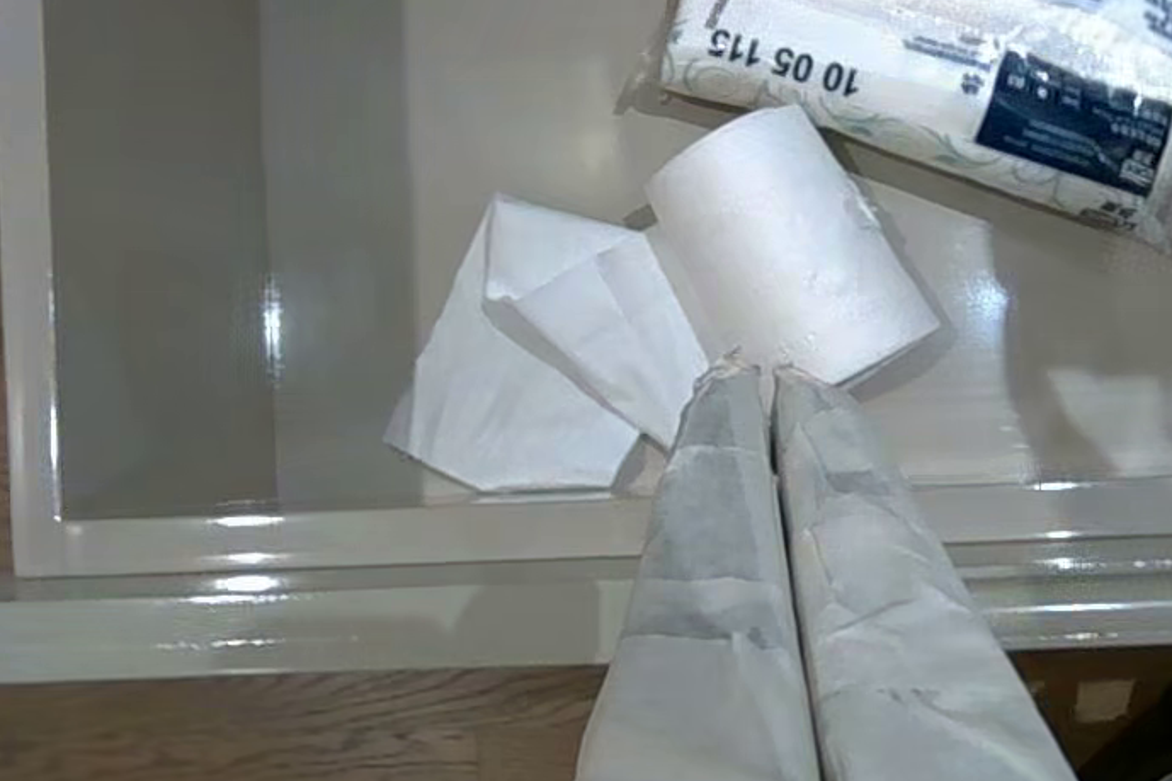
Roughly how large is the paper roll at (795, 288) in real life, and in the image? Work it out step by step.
True size ≈ 10.0 cm
Edge pixels: (706, 138), (849, 379)
Size in pixels = √((849 − 706)² + (379 − 138)²) = 280 px
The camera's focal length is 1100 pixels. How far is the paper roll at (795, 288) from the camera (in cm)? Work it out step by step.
Depth = focal length × true size ÷ size in pixels = 1100 × 10.0 ÷ 280 = 39.3 cm
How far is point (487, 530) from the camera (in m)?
0.293
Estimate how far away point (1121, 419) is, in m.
0.438
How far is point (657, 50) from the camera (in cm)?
44.6
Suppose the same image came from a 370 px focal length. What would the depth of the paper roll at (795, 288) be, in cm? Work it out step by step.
Depth = focal length × true size ÷ size in pixels = 370 × 10.0 ÷ 280 = 13.2 cm
